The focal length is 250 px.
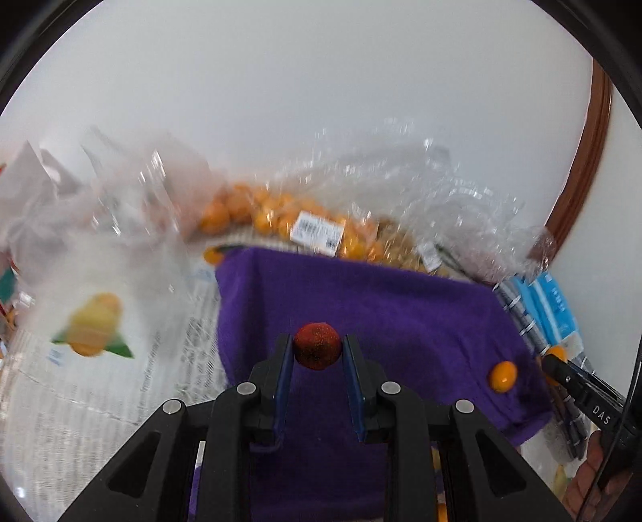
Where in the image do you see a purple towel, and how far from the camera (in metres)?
[401, 317], 0.245 metres

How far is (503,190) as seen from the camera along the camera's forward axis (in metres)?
0.38

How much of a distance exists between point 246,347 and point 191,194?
0.17 m

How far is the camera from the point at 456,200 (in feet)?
1.15

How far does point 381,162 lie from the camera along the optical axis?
319 millimetres

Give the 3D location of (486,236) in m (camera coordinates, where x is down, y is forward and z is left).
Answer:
(-0.078, 0.378, -0.316)

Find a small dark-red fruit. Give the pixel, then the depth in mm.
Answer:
[318,345], 116 mm

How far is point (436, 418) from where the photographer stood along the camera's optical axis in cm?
6.4

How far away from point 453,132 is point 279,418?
0.44 metres

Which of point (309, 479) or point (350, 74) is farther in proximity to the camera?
point (350, 74)

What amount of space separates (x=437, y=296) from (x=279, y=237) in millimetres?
202

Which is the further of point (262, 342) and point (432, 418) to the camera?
point (262, 342)

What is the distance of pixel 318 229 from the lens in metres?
0.29

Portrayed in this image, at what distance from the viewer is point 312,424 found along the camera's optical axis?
14.6cm

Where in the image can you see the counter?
(80, 402)

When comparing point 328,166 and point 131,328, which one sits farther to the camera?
point 328,166

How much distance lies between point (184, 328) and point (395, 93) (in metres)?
0.39

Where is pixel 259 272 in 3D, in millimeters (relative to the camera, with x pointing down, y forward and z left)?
(-5, 205, 48)

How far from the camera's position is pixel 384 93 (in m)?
0.27

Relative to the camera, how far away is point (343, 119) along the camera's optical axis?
0.29 m
